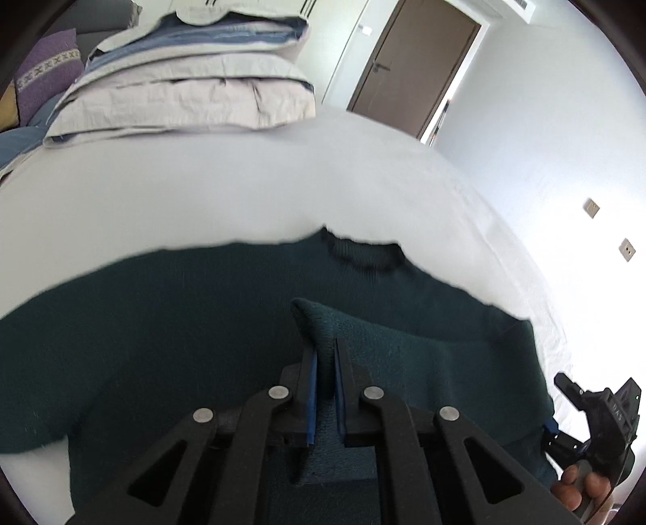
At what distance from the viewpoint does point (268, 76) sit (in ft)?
1.17

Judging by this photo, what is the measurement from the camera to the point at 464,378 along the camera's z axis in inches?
7.22

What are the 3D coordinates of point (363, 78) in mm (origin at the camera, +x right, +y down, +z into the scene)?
(395, -1902, 1804)

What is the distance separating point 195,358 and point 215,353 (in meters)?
0.01

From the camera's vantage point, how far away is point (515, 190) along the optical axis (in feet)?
3.80

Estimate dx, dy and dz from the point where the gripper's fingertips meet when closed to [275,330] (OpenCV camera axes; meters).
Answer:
(-0.033, 0.003, 0.036)

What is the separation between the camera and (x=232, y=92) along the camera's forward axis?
35.5 cm

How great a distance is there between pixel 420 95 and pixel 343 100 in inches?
31.10

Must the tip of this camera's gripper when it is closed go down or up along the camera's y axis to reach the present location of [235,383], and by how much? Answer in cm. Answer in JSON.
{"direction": "down", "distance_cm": 2.9}

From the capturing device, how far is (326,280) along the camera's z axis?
216mm

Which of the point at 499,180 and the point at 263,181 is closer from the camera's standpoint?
the point at 263,181

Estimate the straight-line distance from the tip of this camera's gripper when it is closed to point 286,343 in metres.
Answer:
0.04

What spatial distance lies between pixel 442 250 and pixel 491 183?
5.142 ft

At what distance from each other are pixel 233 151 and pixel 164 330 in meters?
0.32

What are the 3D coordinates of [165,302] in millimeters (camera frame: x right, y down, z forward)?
(-109, 18, 146)

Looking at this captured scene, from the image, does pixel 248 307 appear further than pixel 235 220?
No

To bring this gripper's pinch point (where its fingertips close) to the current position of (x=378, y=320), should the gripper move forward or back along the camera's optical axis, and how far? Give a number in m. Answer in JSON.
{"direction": "forward", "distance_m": 0.076}

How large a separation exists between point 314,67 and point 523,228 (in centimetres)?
194.8

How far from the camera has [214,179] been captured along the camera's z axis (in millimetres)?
284

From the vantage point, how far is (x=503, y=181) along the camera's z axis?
1.26 m

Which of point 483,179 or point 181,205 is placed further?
point 483,179

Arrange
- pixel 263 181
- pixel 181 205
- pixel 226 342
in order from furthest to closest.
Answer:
pixel 263 181, pixel 181 205, pixel 226 342

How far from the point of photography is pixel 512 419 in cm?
15.8

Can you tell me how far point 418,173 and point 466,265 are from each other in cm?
34.9

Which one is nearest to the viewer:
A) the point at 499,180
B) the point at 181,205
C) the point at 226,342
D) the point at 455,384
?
the point at 226,342

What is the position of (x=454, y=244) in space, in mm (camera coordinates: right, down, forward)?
(222, -54, 377)

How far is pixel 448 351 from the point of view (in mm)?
200
